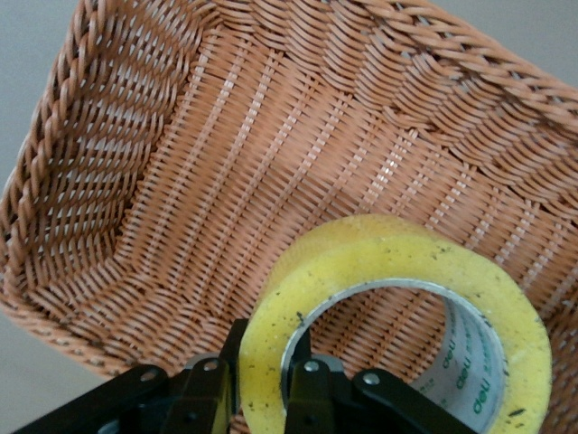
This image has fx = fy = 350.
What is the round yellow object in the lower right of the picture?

A roll of tape

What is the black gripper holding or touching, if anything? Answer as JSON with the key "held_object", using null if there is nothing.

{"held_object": "roll of yellow tape"}

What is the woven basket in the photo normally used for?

It is used for holding, storing or carrying things.

Straight-line distance, the basket floor near 181,162 to the tape near 361,249, in cm? Reply in plain English.

In the real scene, the basket floor near 181,162 and the tape near 361,249 are separated by 15.7cm, point to point.

